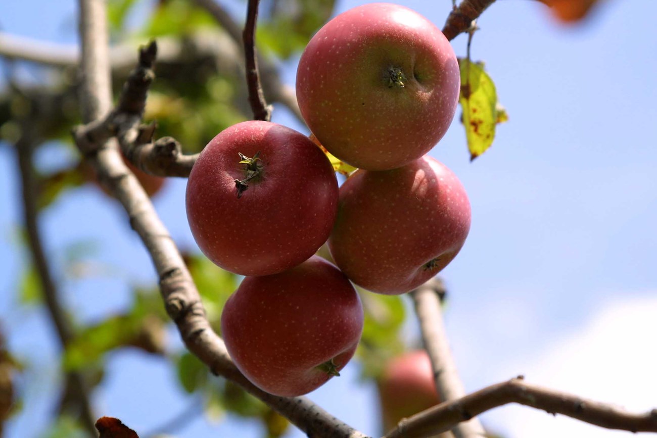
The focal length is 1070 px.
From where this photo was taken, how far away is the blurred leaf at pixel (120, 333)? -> It's 32.6 inches away.
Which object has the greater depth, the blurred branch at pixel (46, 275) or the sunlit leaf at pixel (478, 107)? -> The blurred branch is deeper.
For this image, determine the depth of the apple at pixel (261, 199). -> Depth: 17.9 inches.
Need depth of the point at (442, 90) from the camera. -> Depth: 18.3 inches.
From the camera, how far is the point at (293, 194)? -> Around 17.9 inches.
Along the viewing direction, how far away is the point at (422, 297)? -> Somewhere near 25.1 inches.
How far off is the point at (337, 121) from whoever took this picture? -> 18.1 inches from the camera.
